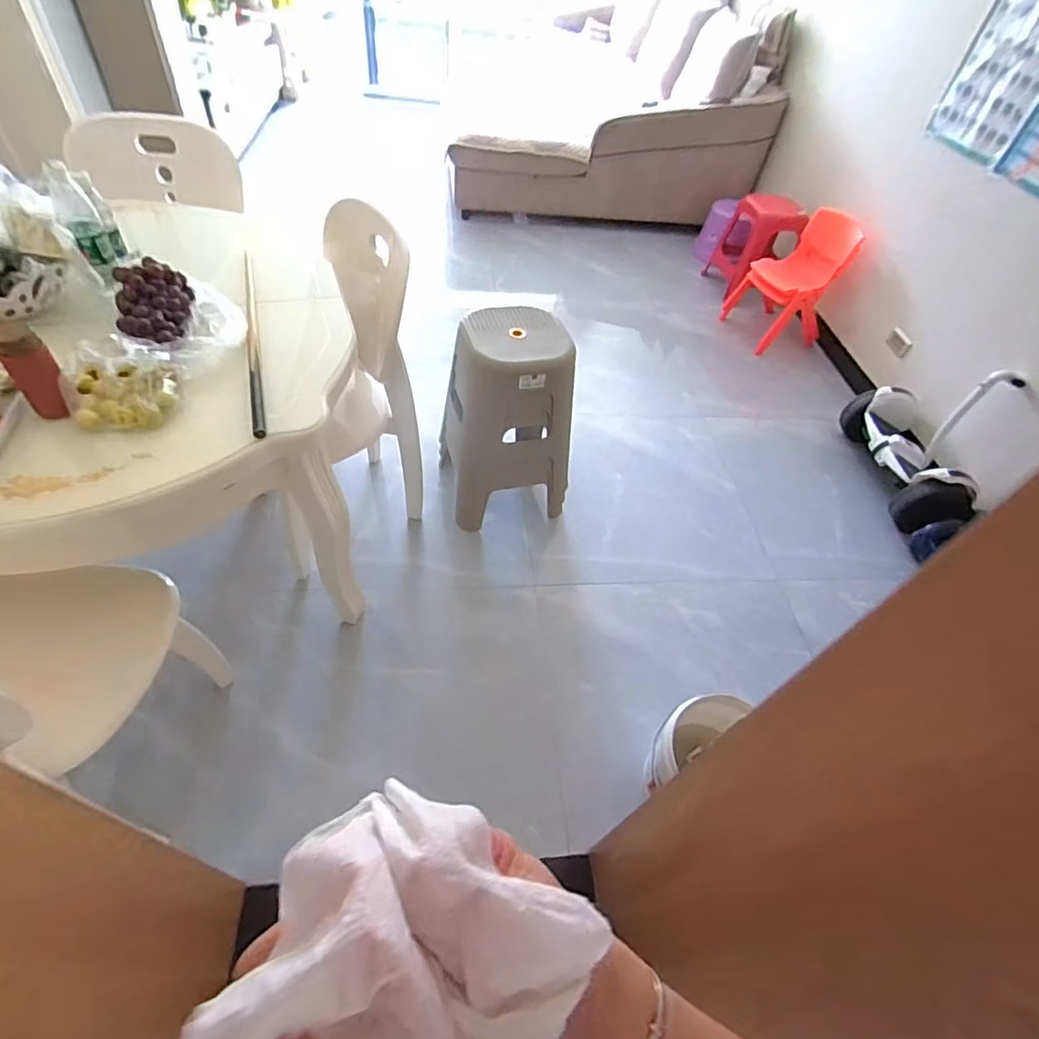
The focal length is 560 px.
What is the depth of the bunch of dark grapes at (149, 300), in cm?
98.5
